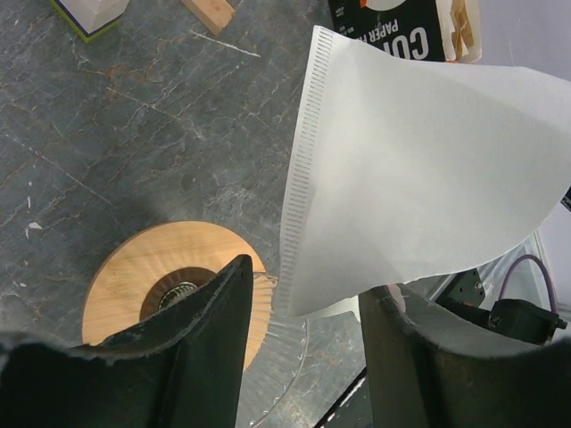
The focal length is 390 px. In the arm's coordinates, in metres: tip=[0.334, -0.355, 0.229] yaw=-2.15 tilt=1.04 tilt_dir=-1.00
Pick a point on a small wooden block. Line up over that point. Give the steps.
Small wooden block: pixel (214, 21)
Spot straight below the gripper: (303, 263)
Gap right in the image: about 0.038 m, after correcting for the viewing angle (in raw pixels, the point is left of the landing spot)
Gap up in the image: about 0.190 m
Image right, in the arm's axes = (cos(yaw), sin(yaw)) = (cos(-2.15), sin(-2.15)) = (-0.547, -0.837)
Image up, in the arm's axes = (-sin(yaw), cos(yaw)) = (0.837, -0.547)
Move = gap right * image right + gap up * image up = 0.038 * (-0.547, -0.837) + 0.190 * (0.837, -0.547) = (0.138, -0.136) m
Goal = tip + move = (0.334, -0.355) + (0.138, -0.136) = (0.472, -0.491) m
Distance to move = sqrt(0.138^2 + (-0.136)^2) = 0.194 m
Lined up before moving (within 0.02 m)? 0.194 >= 0.02, so no
